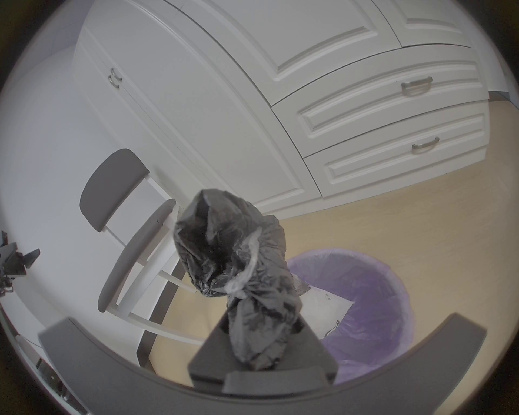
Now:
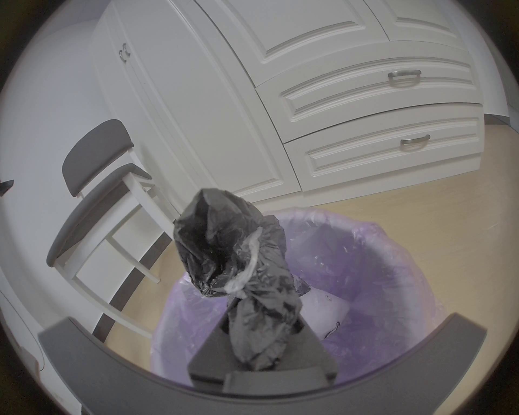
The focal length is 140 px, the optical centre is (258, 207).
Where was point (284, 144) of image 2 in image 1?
[303, 158]
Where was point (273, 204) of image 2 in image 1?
[295, 210]
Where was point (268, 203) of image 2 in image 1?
[289, 209]
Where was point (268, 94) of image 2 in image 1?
[285, 112]
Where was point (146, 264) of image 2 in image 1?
[178, 275]
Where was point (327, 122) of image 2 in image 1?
[344, 135]
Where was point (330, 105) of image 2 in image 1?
[346, 120]
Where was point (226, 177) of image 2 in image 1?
[248, 190]
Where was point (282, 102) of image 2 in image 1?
[299, 120]
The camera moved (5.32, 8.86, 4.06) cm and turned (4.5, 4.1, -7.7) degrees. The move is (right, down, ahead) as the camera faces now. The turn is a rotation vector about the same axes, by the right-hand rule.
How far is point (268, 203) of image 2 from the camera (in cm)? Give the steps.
In image 1: (289, 209)
Lens distortion: small
Without the rotation = (289, 209) rotated by (-4.5, -4.1, 7.7) degrees = (278, 223)
Disparity in y = 223 - 203 = 20 px
Pixels from centre = 223 - 207 = 16 px
Depth = (focal length * move down - pixels from centre * move ahead) / disparity = (140 * 8.86 - 16 * 4.06) / 20 = (1240.4 - 64.96) / 20 = 1175.44 / 20 = 58.8 cm
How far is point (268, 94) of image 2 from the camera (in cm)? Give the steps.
In image 1: (285, 112)
Lens distortion: too large to triangulate
Estimated depth: about 31.7 cm
